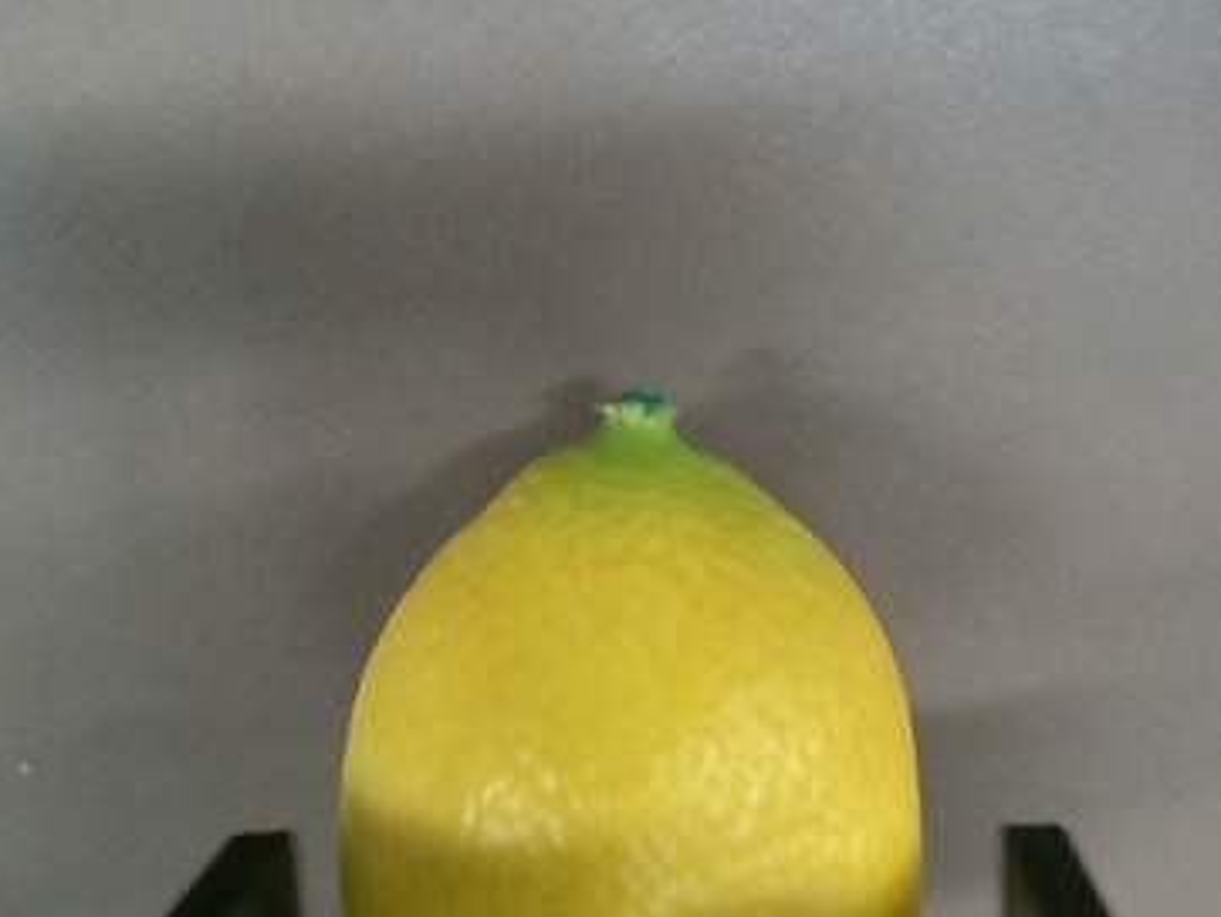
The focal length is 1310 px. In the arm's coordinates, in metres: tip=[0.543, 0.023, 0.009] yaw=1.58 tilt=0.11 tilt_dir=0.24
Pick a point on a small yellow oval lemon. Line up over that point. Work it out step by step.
Small yellow oval lemon: pixel (637, 803)
Spot straight below the gripper: (652, 857)
Gap right in the picture ~ 0.000 m
Gap up in the picture ~ 0.028 m
Picture right, in the arm's axes = (cos(yaw), sin(yaw)) = (cos(1.58), sin(1.58)) = (-0.009, 1.000)
Picture up, in the arm's axes = (-sin(yaw), cos(yaw)) = (-1.000, -0.009)
Move = gap right * picture right + gap up * picture up = 0.000 * (-0.009, 1.000) + 0.028 * (-1.000, -0.009) = (-0.028, 0.000) m
New position = tip + move = (0.543, 0.023) + (-0.028, 0.000) = (0.515, 0.023) m
Distance to move = sqrt((-0.028)**2 + 0.000**2) = 0.028 m
Lined up before moving (within 0.02 m)? 0.028 >= 0.02, so no
